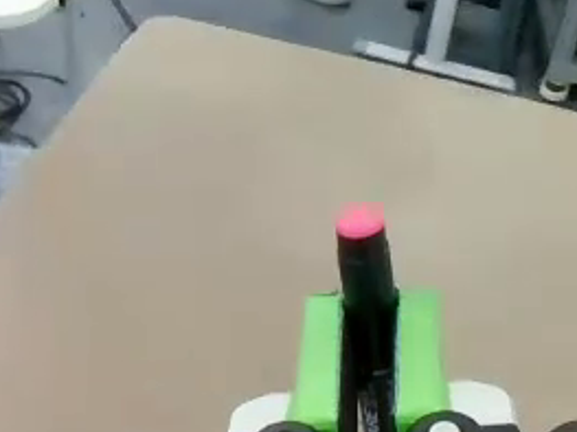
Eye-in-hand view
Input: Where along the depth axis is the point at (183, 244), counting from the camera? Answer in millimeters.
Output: 547 millimeters
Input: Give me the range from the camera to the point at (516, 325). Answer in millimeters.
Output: 521 millimeters
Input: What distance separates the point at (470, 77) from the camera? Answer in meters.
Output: 2.178 meters
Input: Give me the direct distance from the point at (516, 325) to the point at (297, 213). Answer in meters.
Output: 0.177 meters
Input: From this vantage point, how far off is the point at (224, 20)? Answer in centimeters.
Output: 244.2 centimeters
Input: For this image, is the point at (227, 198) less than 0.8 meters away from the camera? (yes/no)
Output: yes
